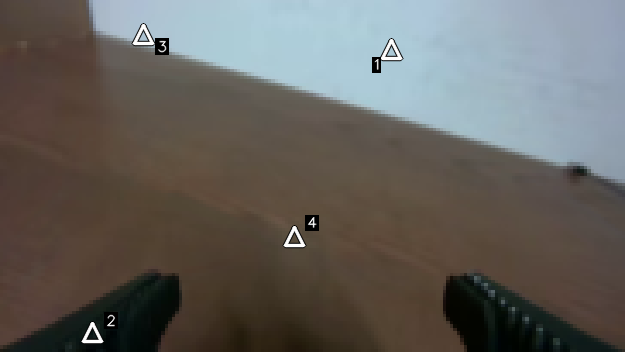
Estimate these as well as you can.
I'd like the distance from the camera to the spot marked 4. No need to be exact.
12 inches.
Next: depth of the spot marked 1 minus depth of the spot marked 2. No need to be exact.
18 inches.
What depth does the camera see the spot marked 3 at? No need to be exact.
24 inches.
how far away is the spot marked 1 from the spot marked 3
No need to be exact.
18 inches.
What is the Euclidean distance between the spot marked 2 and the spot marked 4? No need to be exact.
9 inches.
